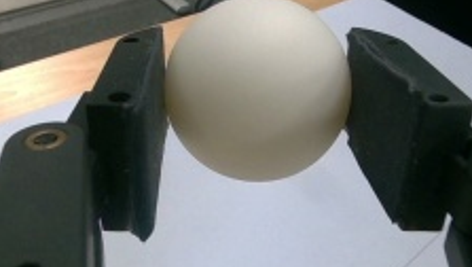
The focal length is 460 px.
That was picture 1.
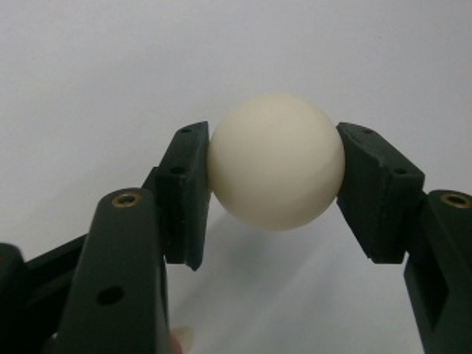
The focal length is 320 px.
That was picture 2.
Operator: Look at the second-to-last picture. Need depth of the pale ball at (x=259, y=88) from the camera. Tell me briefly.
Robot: I'd estimate 4.0 in.
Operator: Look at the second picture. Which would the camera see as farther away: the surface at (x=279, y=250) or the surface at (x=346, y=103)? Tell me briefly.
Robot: My answer is the surface at (x=346, y=103).
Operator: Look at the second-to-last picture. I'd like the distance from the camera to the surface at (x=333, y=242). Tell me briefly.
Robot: About 13.9 in.
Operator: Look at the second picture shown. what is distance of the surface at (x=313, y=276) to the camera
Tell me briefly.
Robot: Estimated at 5.4 in.
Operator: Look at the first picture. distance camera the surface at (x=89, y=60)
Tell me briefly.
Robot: It's 20.4 in away.
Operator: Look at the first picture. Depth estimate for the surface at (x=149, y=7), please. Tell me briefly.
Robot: Maybe 77.7 in.
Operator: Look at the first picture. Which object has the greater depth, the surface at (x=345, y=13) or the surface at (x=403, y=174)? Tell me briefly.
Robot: The surface at (x=345, y=13) sits farther back.
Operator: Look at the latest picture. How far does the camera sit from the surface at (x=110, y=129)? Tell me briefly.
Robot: I'd estimate 6.1 in.
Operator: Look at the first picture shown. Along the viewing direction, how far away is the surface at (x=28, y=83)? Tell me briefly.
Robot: Around 18.6 in.
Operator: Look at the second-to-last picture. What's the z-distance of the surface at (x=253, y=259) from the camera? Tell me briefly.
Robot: 13.1 in, roughly.
